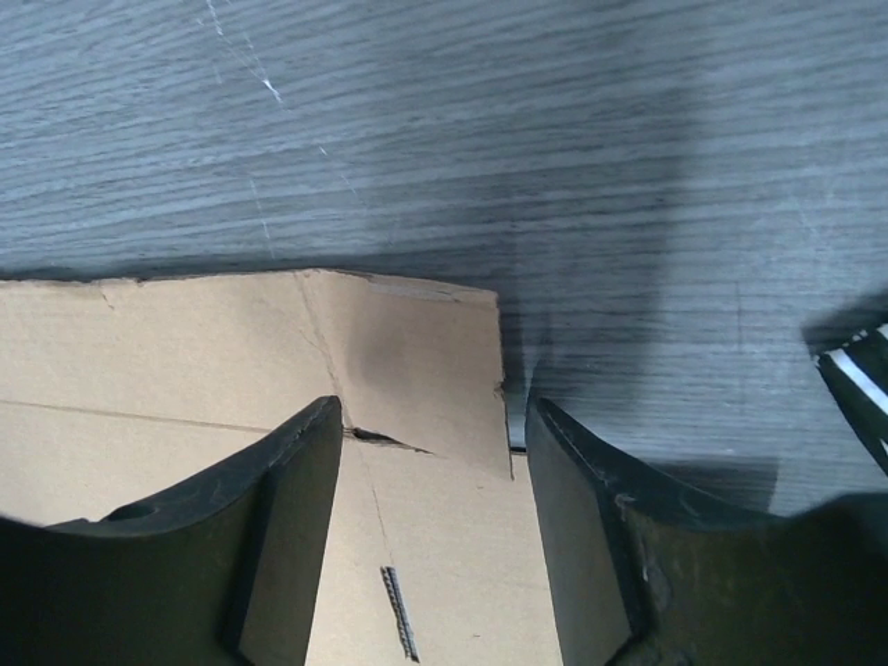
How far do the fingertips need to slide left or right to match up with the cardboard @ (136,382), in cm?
Left: 11.0 cm.
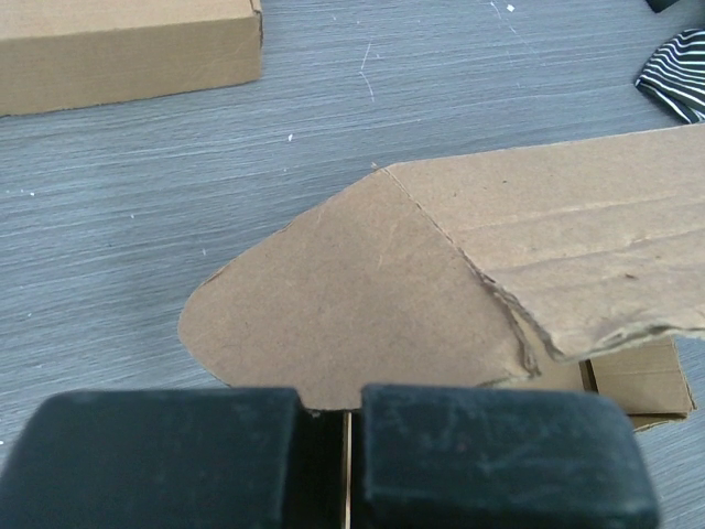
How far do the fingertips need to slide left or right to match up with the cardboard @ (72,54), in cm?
Left: 17.6 cm.
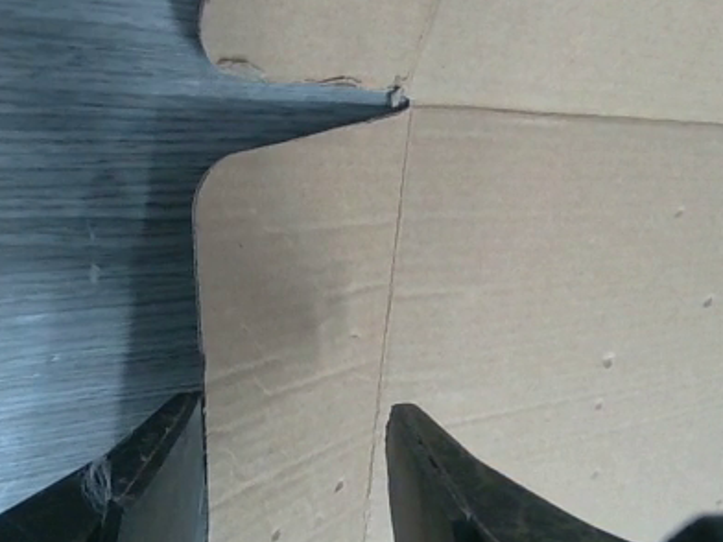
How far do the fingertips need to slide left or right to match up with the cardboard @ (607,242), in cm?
Right: 9.3 cm.
